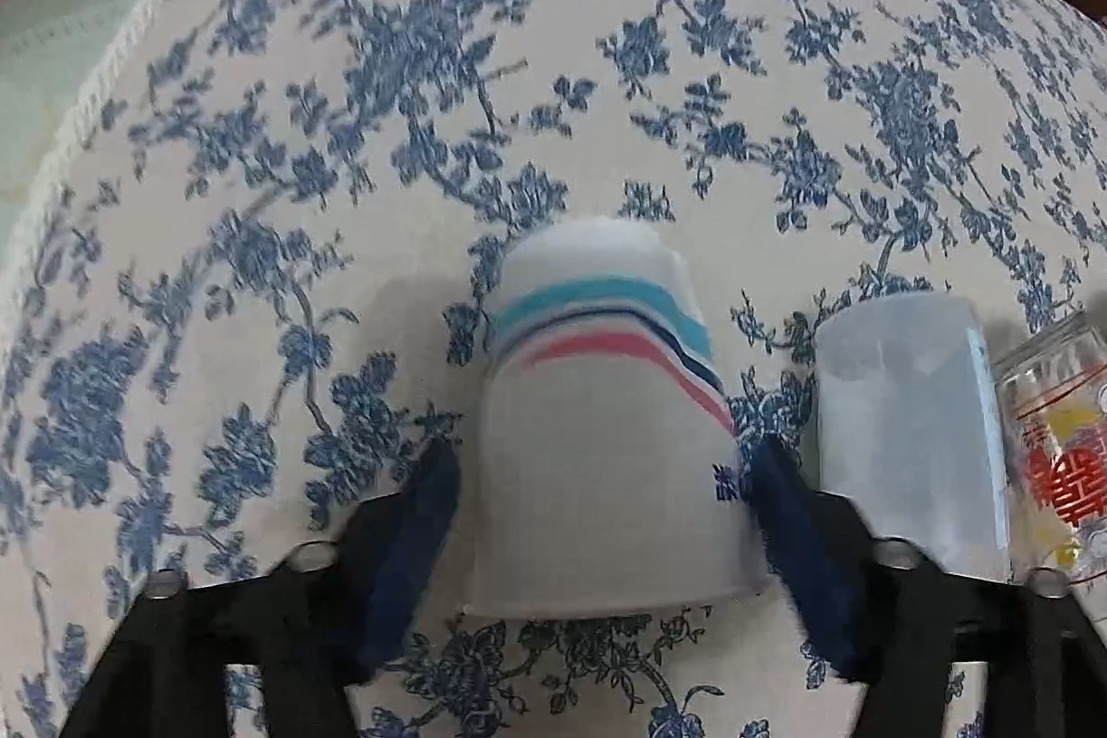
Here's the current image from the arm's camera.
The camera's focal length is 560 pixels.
the white paper cup width (real): 2.1 in
spatial distance the blue floral tablecloth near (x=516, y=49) to the white paper cup near (x=607, y=421): 6.8 in
the blue floral tablecloth range from camera: 8.4 in
